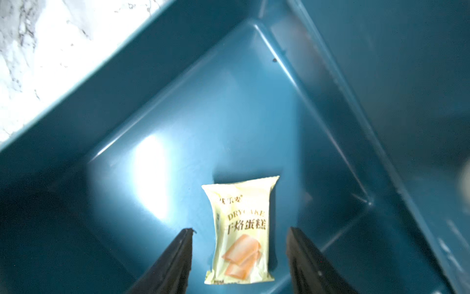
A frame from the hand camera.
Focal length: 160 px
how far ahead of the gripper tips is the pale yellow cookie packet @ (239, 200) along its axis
1.3 inches in the pointing direction.
